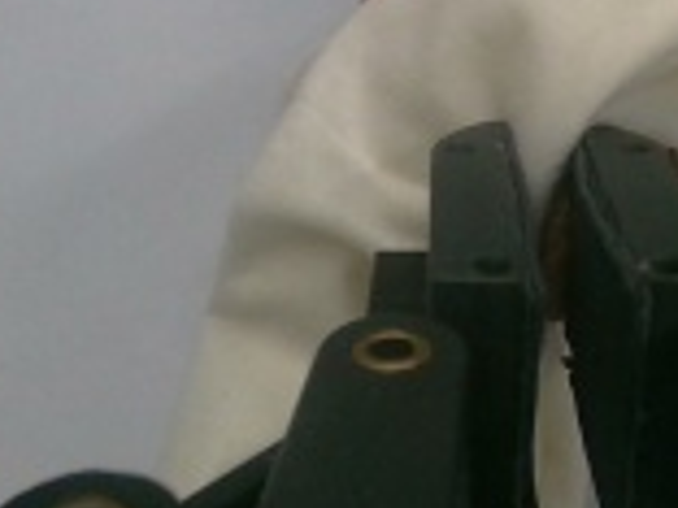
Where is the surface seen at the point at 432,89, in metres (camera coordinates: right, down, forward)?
(0.010, -0.018, 0.099)

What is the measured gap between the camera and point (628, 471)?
7.5 centimetres

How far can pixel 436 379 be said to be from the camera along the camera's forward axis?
6.7 cm

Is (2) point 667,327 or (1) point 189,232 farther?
(1) point 189,232

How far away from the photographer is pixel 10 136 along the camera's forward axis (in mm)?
220

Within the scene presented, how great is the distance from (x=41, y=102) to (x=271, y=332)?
0.413ft

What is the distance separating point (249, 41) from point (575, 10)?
0.508 feet

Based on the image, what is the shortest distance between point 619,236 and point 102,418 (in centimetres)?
12.8

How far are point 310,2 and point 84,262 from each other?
91mm

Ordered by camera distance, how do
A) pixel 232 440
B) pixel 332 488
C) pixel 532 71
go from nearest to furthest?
pixel 332 488 → pixel 532 71 → pixel 232 440

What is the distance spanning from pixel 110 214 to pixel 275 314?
9.5 cm

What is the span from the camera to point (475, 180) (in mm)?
87

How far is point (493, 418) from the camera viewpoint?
0.251 ft

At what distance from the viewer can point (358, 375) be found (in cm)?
6.8

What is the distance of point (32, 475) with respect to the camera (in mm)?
179

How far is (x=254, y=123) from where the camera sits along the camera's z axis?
222 millimetres

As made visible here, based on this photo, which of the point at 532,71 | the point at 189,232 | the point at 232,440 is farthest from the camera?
the point at 189,232

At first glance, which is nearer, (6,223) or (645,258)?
(645,258)

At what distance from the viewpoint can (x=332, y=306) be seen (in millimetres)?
116

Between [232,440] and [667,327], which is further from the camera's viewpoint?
[232,440]

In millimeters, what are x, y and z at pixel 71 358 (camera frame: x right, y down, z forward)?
(-51, 19, 191)

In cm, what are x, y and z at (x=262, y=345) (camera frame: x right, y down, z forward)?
(-0.9, 1.2, 12.7)
